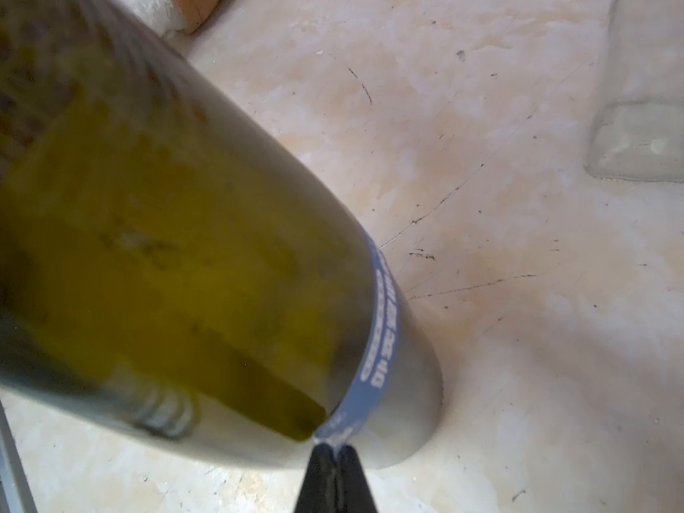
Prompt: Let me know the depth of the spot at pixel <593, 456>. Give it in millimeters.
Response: ~195 millimeters

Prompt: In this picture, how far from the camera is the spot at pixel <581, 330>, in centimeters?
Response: ~21.5 centimeters

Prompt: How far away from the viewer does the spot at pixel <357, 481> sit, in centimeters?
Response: ~8.5 centimeters

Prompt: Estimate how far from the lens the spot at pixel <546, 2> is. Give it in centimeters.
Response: ~30.0 centimeters

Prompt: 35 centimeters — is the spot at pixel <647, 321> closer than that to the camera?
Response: Yes

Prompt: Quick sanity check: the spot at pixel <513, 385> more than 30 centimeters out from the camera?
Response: No

